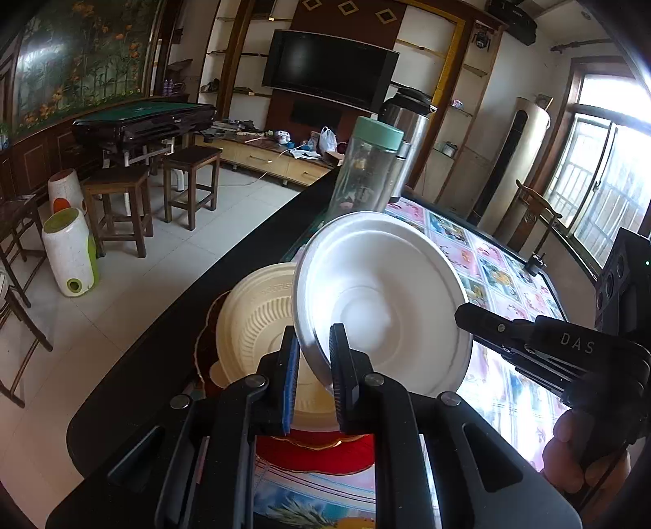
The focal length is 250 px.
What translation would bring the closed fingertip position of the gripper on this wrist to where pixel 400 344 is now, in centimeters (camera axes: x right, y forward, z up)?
(6.5, 4.2, -2.3)

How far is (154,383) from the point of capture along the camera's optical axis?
170 mm

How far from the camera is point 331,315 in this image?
0.525 feet

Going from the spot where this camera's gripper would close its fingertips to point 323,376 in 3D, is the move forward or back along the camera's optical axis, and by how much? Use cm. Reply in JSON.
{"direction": "back", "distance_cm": 2.1}

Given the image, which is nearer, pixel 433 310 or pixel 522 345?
pixel 522 345

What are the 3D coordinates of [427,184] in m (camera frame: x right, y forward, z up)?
(1.119, 2.188, 0.810)

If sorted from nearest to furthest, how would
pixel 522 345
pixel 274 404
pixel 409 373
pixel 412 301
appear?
1. pixel 274 404
2. pixel 522 345
3. pixel 409 373
4. pixel 412 301

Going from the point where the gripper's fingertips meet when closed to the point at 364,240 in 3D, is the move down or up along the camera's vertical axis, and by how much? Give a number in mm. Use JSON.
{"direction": "up", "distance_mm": 52}

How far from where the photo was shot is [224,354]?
150 millimetres

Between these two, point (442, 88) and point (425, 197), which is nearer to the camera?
point (442, 88)

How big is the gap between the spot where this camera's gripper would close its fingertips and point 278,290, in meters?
0.083

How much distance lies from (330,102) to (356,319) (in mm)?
2507

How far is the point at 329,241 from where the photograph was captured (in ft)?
0.486

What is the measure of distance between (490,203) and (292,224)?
6.937 ft

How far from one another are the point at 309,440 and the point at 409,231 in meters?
0.167

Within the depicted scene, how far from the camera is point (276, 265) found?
22.1 cm

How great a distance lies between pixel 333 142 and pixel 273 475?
249.5 centimetres

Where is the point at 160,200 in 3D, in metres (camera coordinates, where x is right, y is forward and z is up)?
(-1.183, 1.647, 0.513)

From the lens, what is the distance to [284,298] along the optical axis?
0.679 feet

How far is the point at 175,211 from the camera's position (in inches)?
62.17

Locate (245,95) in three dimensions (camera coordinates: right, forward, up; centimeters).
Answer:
(-75.5, 226.9, 193.0)

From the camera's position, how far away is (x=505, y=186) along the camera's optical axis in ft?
5.154

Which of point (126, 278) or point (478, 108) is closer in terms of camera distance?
point (126, 278)

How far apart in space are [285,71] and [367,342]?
266.1cm

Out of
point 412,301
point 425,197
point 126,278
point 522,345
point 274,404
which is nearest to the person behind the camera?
point 274,404

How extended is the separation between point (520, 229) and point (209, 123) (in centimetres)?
241.4

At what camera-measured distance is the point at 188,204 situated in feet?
4.550
